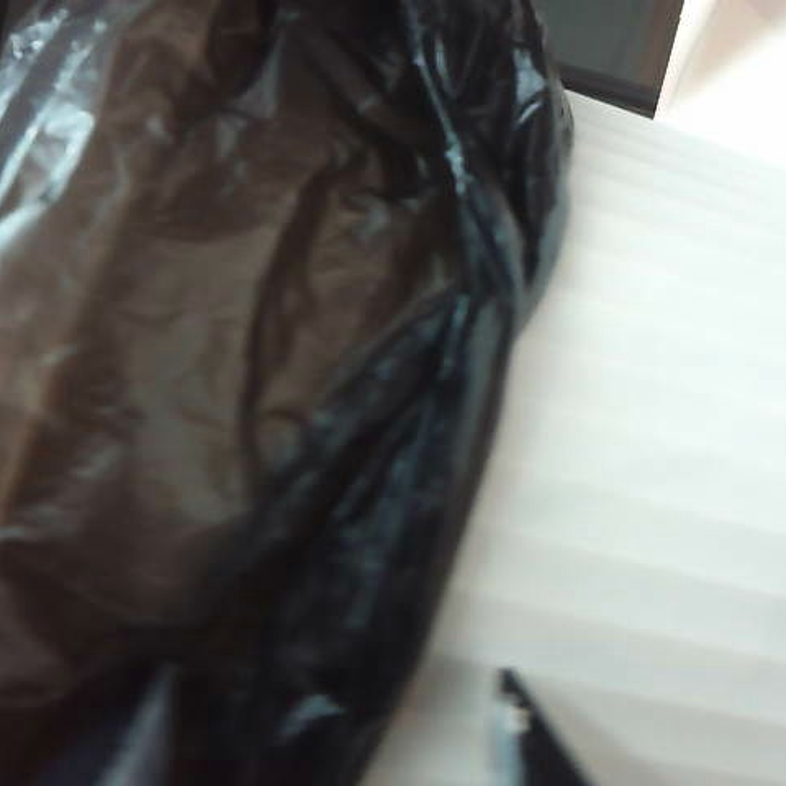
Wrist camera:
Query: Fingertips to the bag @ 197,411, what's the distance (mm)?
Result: 41 mm
